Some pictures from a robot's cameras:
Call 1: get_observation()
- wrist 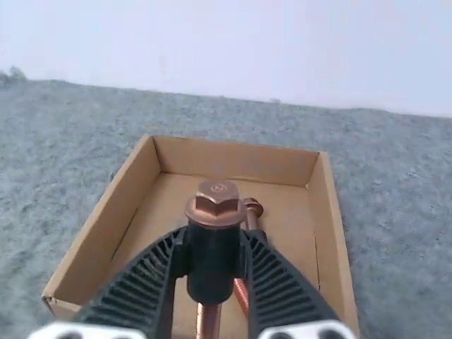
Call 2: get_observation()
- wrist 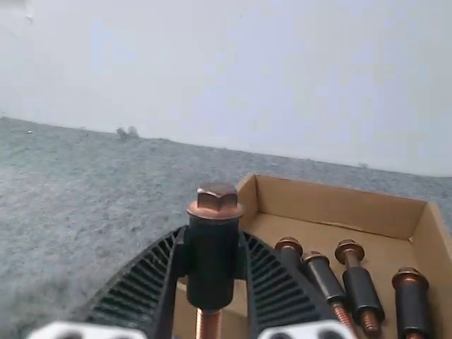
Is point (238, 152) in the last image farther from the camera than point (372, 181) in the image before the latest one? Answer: Yes
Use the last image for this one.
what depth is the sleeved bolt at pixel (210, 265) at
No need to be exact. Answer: 4 in
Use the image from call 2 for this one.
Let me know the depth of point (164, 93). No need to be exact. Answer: 18 in
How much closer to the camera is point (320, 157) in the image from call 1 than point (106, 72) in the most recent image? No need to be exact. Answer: 9 in
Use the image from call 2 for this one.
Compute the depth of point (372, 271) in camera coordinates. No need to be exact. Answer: 9 in
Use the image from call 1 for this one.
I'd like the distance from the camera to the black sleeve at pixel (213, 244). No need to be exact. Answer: 4 in
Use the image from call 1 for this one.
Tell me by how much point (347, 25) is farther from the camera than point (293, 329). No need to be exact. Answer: 10 in
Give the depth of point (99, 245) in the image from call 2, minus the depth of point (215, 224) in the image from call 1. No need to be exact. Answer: 7 in
